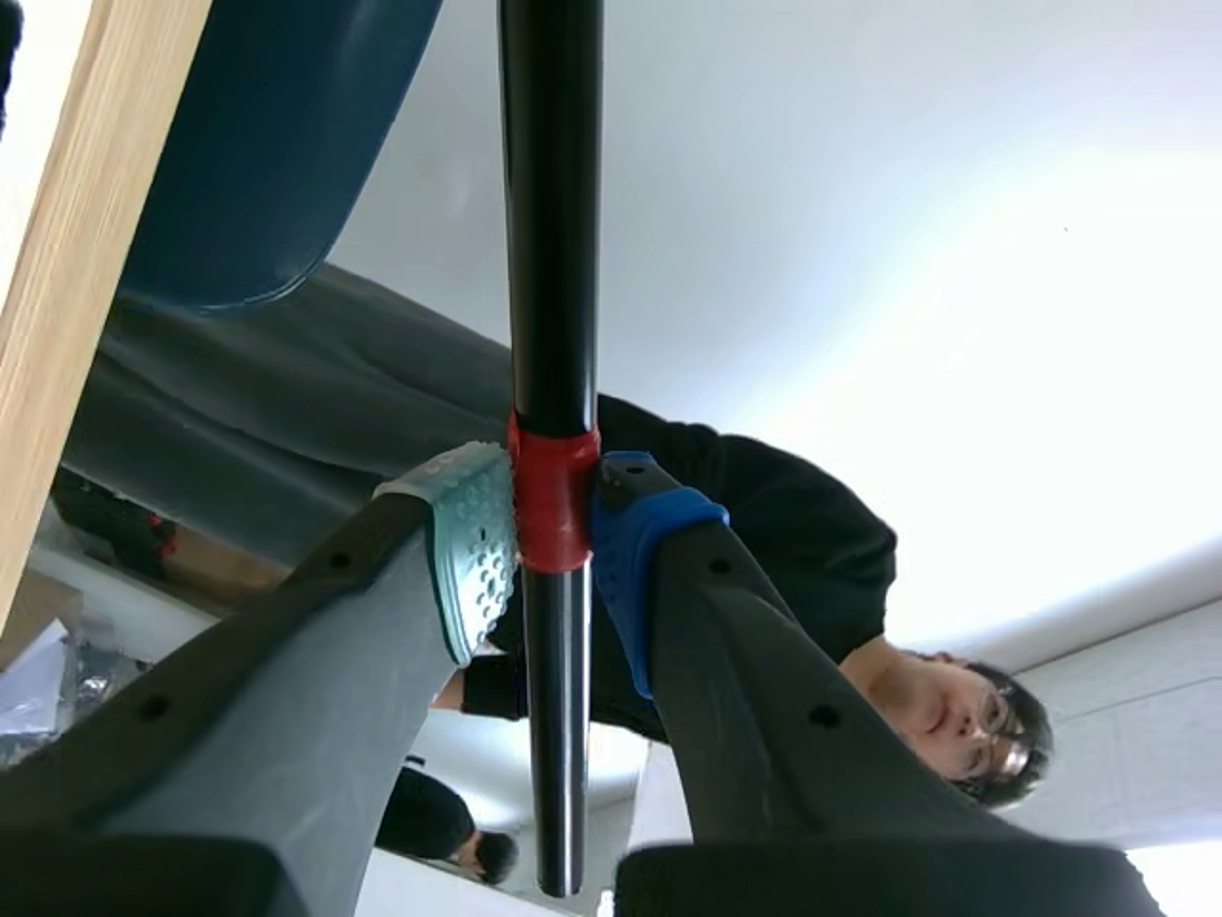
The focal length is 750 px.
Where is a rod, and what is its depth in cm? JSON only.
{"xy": [548, 230], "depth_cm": 10.1}
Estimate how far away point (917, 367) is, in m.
1.51
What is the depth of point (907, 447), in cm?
166.2
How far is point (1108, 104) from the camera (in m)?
1.14
